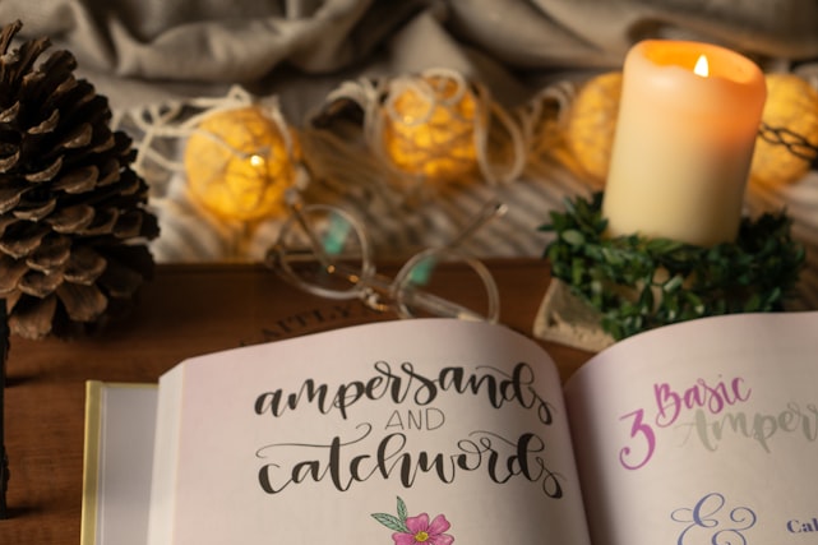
(1) Looking at the white candle, how wide is it? Reply in plain English.
Solution: The white candle is roughly 7.3cm across.
(2) What size is the boxwood garland along its longest edge? Reply in plain English.
Solution: The span of the boxwood garland along its longest direction is 13.6cm.
(3) What's the depth of the white candle in this frame? Reply in plain English.
Solution: In this image, the depth of the white candle is roughly 94.4cm.
